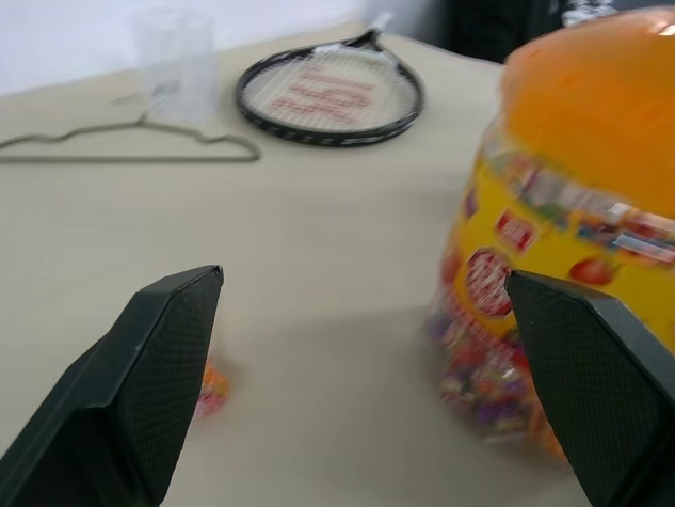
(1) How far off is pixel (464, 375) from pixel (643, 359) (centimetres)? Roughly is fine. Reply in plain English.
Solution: The estimated distance from pixel (464, 375) to pixel (643, 359) is 18 cm.
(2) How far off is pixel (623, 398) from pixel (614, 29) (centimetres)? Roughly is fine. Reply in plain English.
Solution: The estimated distance from pixel (623, 398) to pixel (614, 29) is 14 cm.
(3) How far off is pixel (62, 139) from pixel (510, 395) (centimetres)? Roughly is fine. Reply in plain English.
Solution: The estimated distance from pixel (62, 139) to pixel (510, 395) is 48 cm.
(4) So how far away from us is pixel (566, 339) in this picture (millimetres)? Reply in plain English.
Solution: In this image, the depth of pixel (566, 339) is roughly 78 mm.
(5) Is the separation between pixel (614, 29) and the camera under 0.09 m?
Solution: nope
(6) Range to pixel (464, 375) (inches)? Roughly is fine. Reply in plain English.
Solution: Pixel (464, 375) sits 9 in from the camera.
